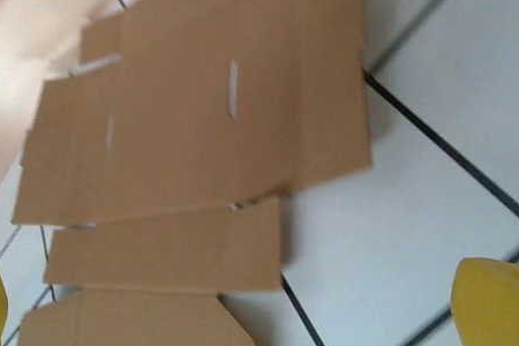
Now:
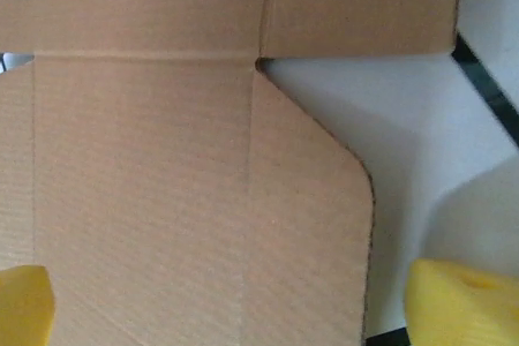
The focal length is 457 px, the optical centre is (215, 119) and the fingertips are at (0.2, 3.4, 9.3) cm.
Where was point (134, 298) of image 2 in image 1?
out of view
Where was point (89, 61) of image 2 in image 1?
[118, 292]
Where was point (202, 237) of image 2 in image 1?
out of view
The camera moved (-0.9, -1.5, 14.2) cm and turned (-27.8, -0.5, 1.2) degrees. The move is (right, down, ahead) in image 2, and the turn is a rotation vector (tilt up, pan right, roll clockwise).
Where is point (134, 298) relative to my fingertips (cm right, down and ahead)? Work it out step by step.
Same point in image 1: out of view, so can't triangulate
Depth by eye: about 17.6 cm
Right of the camera = (x - centre x) * depth / focal length = (134 - 215) * 17.6 / 457 = -3.1 cm
Down from the camera = (y - centre y) * depth / focal length = (298 - 119) * 17.6 / 457 = 6.9 cm
From the fingertips = (right, down, depth) - fingertips = (-3.1, 6.9, 17.6) - (0.2, 3.4, 9.3) = (-3.3, 3.5, 8.3) cm
Would closing now pinch that exact spot? no
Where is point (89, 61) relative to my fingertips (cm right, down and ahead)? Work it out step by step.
Same point in image 1: (118, 292)
Lens distortion: small
Corrected for the turn = (118, 292) rotated by (27.8, 0.5, -1.2) degrees = (129, 64)
Shift in x = 129 - 89 = 40 px
Pixels from centre = 129 - 215 = -86 px
Depth = (focal length * move right - pixels from centre * move ahead) / shift = (457 * (-0.9) - (-86) * 14.2) / 40 = (-411.3 - (-1221.2)) / 40 = 809.9 / 40 = 20.2 cm
Right of the camera = (x - centre x) * depth / focal length = (89 - 215) * 20.2 / 457 = -5.6 cm
Down from the camera = (y - centre y) * depth / focal length = (61 - 119) * 20.2 / 457 = -2.6 cm
From the fingertips = (right, down, depth) - fingertips = (-5.6, -2.6, 20.2) - (0.2, 3.4, 9.3) = (-5.8, -6.0, 10.9) cm
Would closing now pinch that exact spot? no
